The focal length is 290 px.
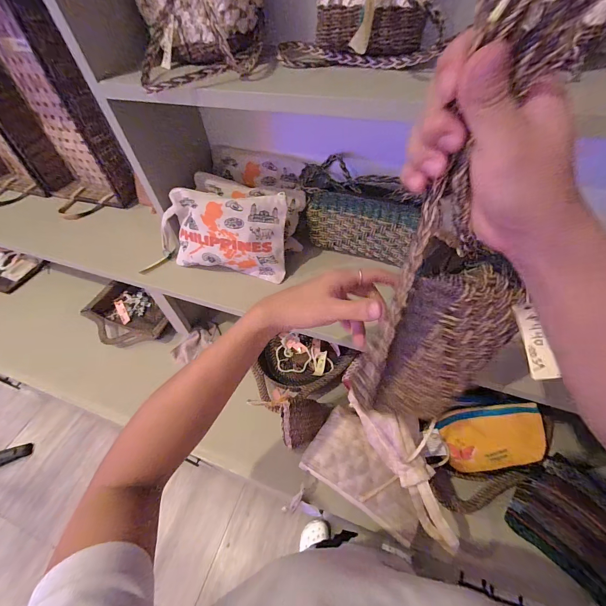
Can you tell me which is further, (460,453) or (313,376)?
(313,376)

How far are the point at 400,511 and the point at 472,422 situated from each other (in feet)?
0.56

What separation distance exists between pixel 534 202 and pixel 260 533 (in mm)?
1573

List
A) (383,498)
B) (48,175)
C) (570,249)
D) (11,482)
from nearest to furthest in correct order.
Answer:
(570,249) → (383,498) → (48,175) → (11,482)

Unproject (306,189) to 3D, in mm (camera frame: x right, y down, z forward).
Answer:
(7, -199, 512)

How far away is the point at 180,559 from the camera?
123.8 centimetres

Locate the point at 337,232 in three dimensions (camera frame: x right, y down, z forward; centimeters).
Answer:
(6.2, -12.8, 53.5)

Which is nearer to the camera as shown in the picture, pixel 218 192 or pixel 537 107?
pixel 537 107

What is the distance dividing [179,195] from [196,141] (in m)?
0.12

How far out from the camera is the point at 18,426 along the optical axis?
1656mm

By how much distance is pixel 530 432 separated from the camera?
1.371ft

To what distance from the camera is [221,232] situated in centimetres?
49.2

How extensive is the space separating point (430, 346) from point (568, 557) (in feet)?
1.33

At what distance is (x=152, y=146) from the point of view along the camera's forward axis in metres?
0.48

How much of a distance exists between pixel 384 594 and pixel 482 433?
0.30 meters

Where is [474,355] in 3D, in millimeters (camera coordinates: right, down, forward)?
(164, 50, 279)

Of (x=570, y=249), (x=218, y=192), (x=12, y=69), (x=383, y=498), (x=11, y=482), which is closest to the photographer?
(x=570, y=249)

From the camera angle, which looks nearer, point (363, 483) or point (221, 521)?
point (363, 483)

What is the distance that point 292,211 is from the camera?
20.87 inches

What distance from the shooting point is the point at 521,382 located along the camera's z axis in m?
0.39

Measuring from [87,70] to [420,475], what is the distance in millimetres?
683

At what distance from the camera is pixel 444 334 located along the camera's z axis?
260 mm

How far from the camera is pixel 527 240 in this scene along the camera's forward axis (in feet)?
0.56
